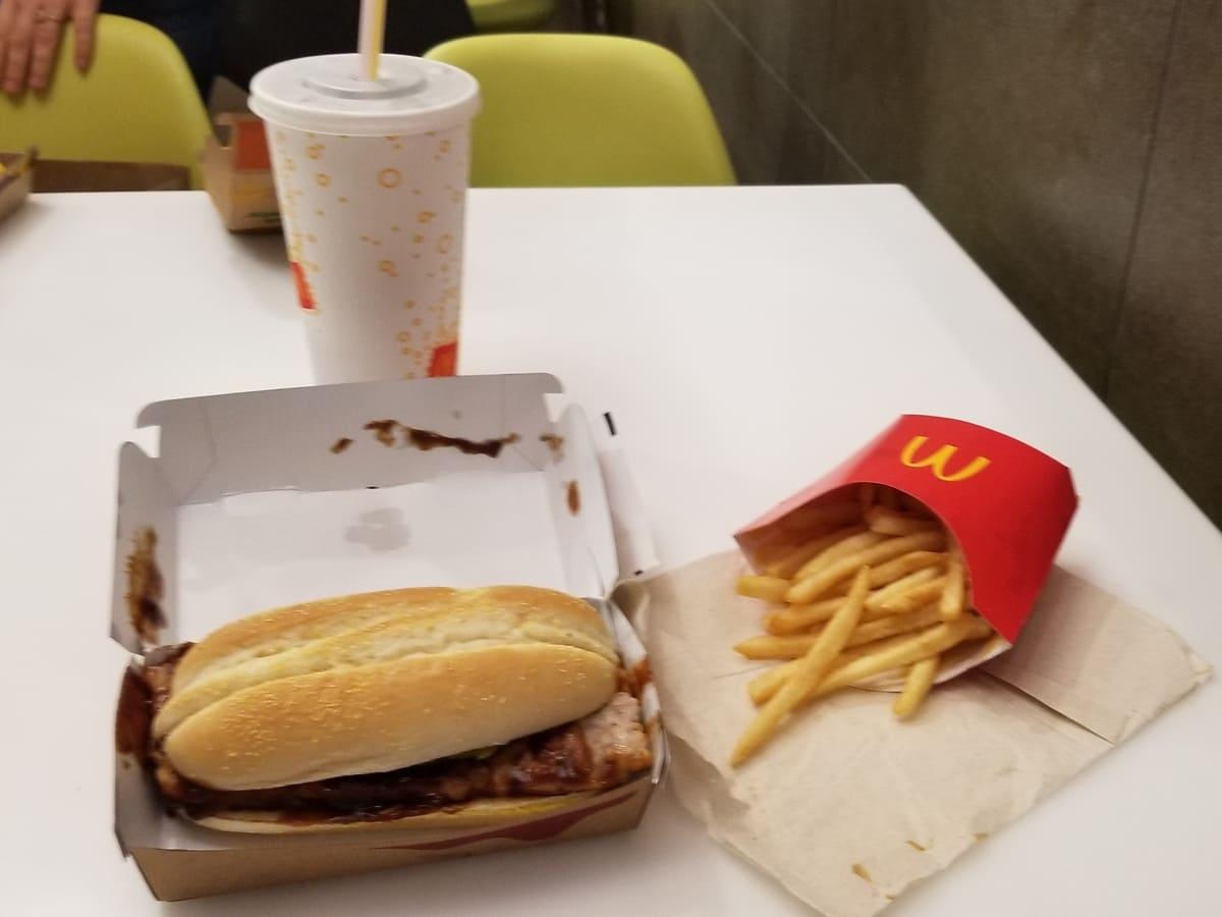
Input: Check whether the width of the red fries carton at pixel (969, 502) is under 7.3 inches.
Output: Yep
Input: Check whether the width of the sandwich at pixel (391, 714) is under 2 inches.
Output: Nope
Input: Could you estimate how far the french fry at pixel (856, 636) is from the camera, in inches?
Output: Roughly 23 inches
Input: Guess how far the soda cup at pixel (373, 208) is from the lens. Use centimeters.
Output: Roughly 65 centimeters
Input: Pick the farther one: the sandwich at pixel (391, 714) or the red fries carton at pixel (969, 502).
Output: The red fries carton
